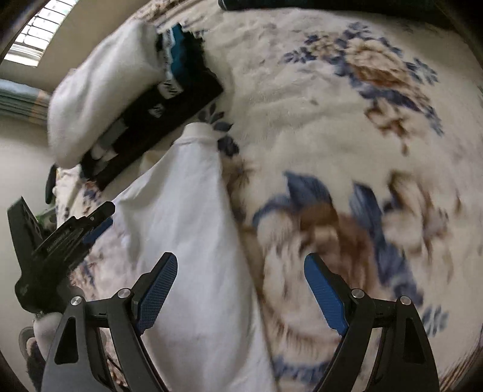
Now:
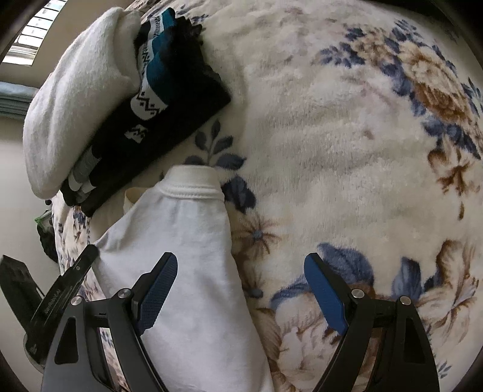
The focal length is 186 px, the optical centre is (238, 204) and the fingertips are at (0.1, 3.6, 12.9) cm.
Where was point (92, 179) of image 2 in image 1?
[115, 148]
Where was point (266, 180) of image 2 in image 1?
[246, 136]
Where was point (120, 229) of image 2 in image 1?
[143, 179]
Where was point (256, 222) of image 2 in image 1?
[240, 164]
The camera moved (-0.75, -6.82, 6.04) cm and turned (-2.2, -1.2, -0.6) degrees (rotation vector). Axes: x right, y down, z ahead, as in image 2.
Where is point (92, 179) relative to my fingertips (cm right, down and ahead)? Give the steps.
Match in image 1: (115, 148)
Lens distortion: too large to triangulate
Depth by eye ≈ 17.6 cm
Right of the camera ≈ -18.0 cm
Down from the camera ≈ -3.0 cm
Offset = (right, down, depth) - fingertips = (-18.0, -3.0, 17.6) - (0.1, 3.6, 12.9) = (-18.1, -6.6, 4.7) cm
If I closed now, would that point be between the fingertips? no
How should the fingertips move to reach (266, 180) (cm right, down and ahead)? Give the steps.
Match in image 1: (246, 136)
Lens distortion: too large to triangulate
Depth by eye ≈ 14.1 cm
Right of the camera = (x - centre x) × depth / focal length = (266 - 238) × 14.1 / 186 = 2.1 cm
Down from the camera = (y - centre y) × depth / focal length = (180 - 204) × 14.1 / 186 = -1.8 cm
Offset = (right, down, depth) - fingertips = (2.1, -1.8, 14.1) - (0.1, 3.6, 12.9) = (2.0, -5.4, 1.2) cm
If I closed now, would that point be between the fingertips? no
